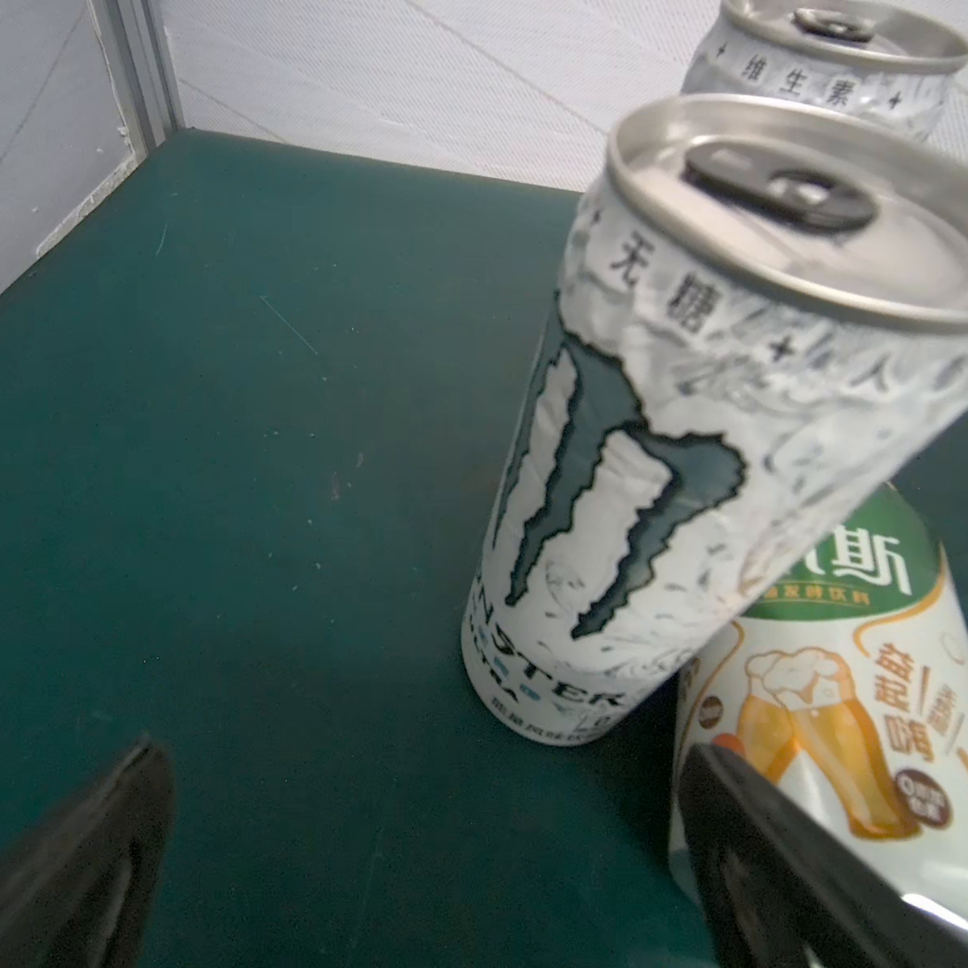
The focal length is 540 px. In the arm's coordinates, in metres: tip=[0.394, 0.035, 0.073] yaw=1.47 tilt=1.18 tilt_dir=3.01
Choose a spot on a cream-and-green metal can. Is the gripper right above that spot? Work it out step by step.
Cream-and-green metal can: pixel (835, 683)
Spot straight below the gripper: (411, 839)
Gap right in the picture ~ 0.091 m
Gap up in the picture ~ 0.020 m
Picture right, in the arm's axes = (cos(yaw), sin(yaw)) = (cos(1.47), sin(1.47)) = (0.101, 0.995)
Picture up, in the arm's axes = (-sin(yaw), cos(yaw)) = (-0.995, 0.101)
Move = gap right * picture right + gap up * picture up = 0.091 * (0.101, 0.995) + 0.020 * (-0.995, 0.101) = (-0.011, 0.093) m
Goal = tip + move = (0.394, 0.035) + (-0.011, 0.093) = (0.383, 0.128) m
Distance to move = sqrt((-0.011)**2 + 0.093**2) = 0.094 m
Lined up (within 0.02 m)? 0.094 >= 0.02, so no
